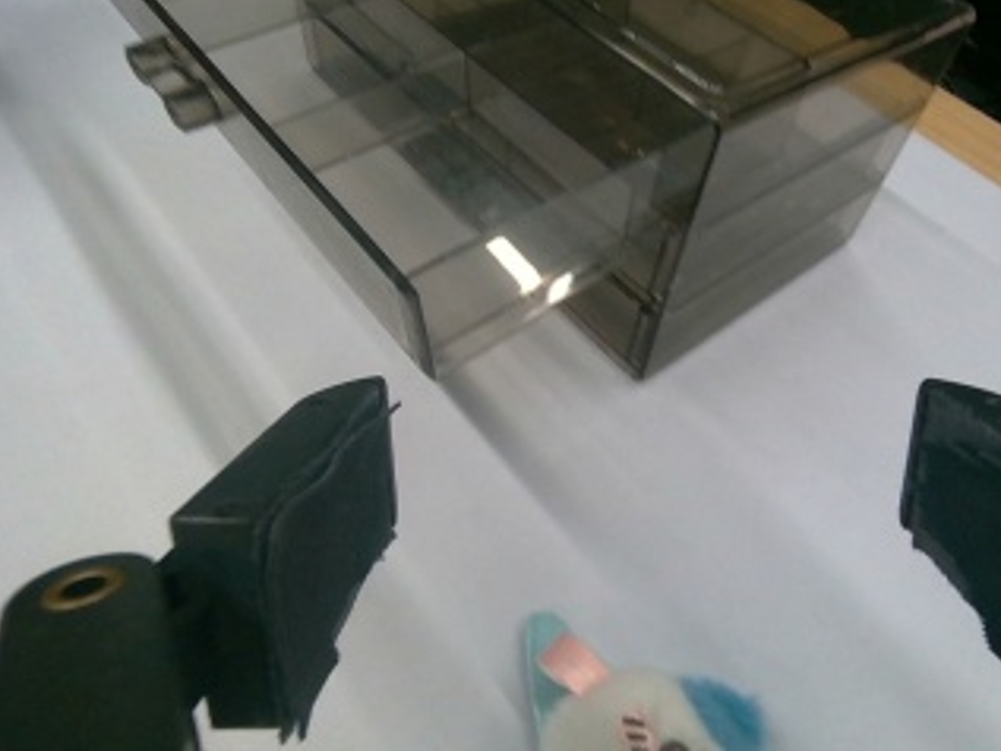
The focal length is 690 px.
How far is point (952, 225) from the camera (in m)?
0.325
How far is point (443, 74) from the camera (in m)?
0.246
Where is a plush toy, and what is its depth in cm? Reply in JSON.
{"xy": [607, 711], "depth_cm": 15.0}
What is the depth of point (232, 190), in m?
0.277
